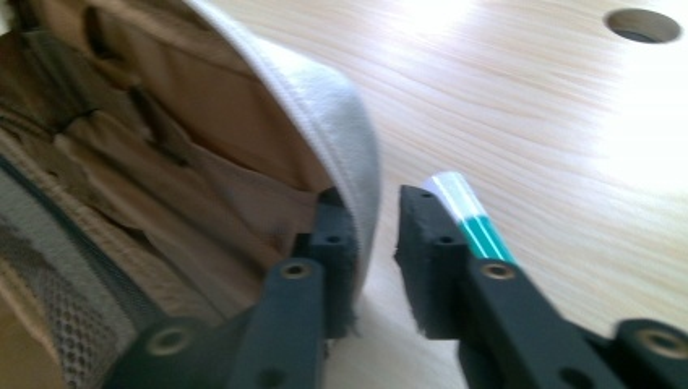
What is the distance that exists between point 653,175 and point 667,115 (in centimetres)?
5.5

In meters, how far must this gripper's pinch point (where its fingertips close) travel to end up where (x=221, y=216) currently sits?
0.096

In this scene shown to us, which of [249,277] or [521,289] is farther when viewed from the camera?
[249,277]

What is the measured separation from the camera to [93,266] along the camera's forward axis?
0.546ft

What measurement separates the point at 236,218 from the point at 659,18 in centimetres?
35.3

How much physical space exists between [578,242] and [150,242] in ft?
0.692

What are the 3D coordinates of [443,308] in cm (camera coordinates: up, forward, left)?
(-2.5, 7.7, -2.2)

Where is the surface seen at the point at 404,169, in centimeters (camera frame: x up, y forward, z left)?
(1.4, 20.2, -3.5)

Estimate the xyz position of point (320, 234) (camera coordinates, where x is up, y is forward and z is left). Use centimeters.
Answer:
(-0.9, 8.1, 0.5)

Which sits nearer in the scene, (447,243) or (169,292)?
(447,243)

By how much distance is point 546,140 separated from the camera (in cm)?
20.9

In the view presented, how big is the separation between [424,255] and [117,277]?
6.07 inches

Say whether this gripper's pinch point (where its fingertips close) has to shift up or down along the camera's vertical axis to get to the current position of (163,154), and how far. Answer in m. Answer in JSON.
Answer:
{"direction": "up", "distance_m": 0.028}

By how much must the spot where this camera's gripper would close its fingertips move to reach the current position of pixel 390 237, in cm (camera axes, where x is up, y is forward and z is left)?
(-1.5, 6.5, -1.5)

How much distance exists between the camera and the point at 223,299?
0.156 m

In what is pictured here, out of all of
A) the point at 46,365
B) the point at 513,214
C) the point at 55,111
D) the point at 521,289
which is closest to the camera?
the point at 521,289

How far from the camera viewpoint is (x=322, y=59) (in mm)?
267

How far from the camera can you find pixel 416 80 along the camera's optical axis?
24.8 centimetres

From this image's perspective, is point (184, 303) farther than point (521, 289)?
Yes

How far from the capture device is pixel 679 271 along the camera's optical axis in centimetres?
16.0

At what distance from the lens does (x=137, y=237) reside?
0.177 meters

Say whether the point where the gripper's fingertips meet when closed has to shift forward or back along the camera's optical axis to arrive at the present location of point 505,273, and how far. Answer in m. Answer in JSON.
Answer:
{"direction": "back", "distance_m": 0.045}

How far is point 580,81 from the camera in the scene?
0.238 metres

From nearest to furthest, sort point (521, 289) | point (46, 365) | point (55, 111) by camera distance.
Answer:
point (521, 289) < point (46, 365) < point (55, 111)

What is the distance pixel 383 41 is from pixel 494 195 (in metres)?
0.159

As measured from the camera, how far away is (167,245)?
173mm

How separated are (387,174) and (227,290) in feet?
0.339
